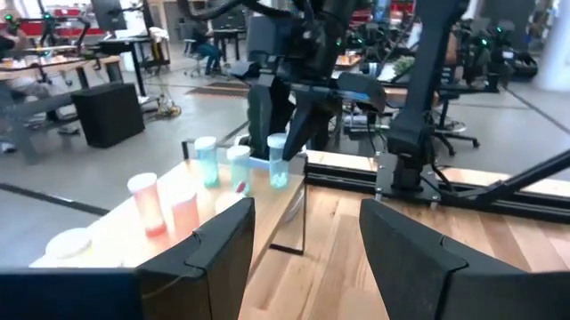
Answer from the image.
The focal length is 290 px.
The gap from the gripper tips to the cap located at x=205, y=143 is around 287 millimetres.
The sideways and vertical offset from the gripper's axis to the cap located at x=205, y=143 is 115 millimetres left and 48 millimetres down.
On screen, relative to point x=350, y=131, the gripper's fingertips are lower.
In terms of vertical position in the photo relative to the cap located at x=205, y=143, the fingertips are further down.
